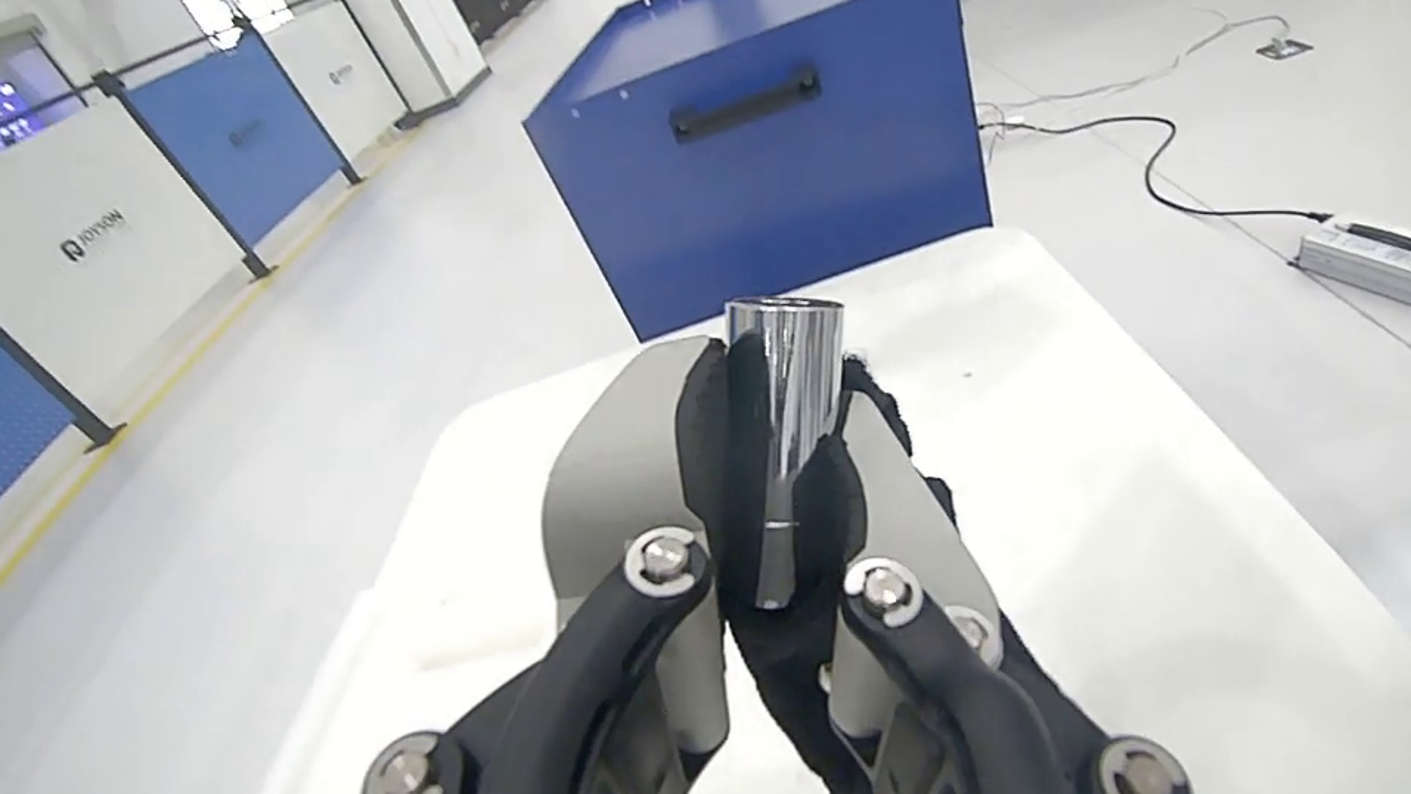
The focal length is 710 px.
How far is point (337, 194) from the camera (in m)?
4.86
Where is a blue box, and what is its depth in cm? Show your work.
Location: (768, 123)
Edge pixels: (561, 193), (965, 57)
Size in pixels = √((965 - 561)² + (193 - 57)²) = 426 px
Real size ≈ 39.8 cm
Depth = focal length × real size / size in pixels = 710 × 39.8 / 426 = 66.3 cm
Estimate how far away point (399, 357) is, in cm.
242.0
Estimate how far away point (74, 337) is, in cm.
278.9
